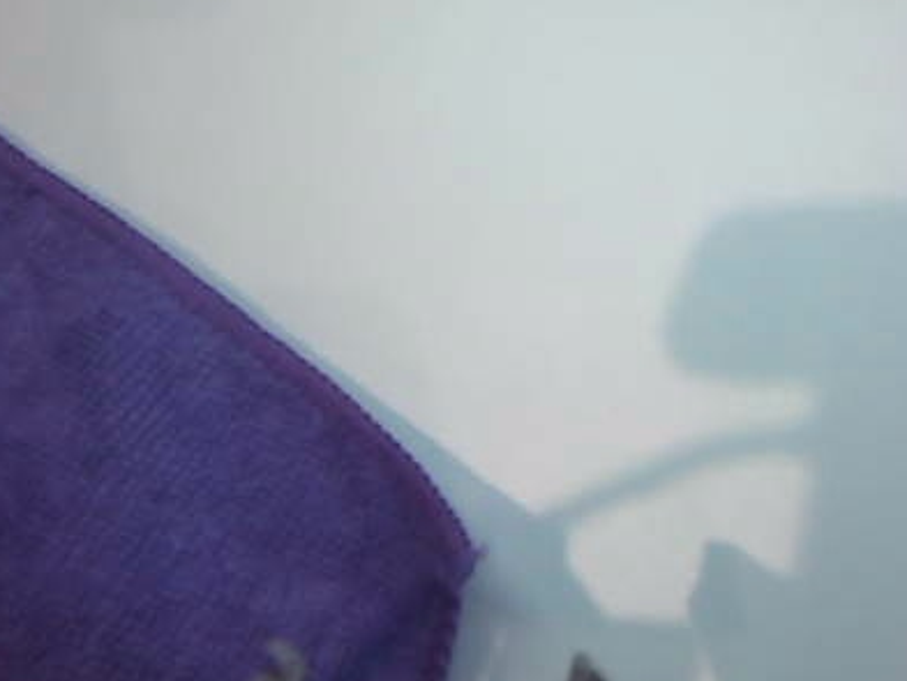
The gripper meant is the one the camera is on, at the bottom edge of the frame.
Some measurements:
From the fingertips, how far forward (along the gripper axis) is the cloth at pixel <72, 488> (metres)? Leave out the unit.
0.055
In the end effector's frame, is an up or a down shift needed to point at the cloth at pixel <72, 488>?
down
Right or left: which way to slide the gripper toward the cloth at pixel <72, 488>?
left
